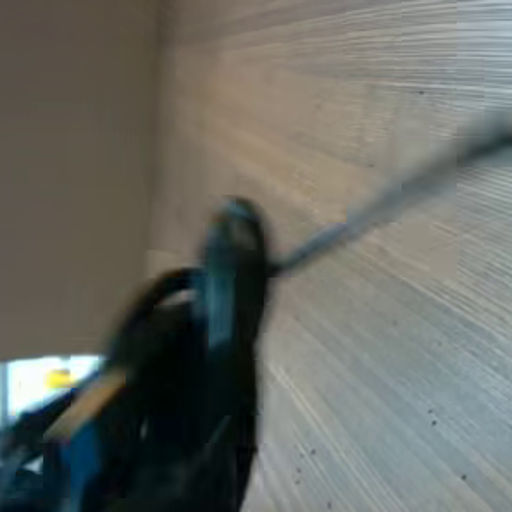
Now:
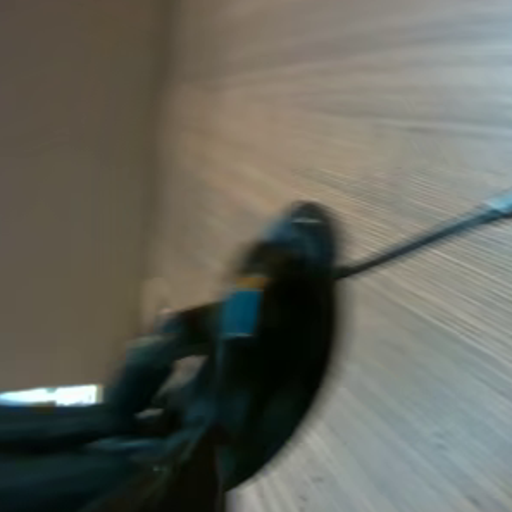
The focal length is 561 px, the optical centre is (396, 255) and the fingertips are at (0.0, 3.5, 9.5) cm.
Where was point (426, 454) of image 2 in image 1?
[419, 429]
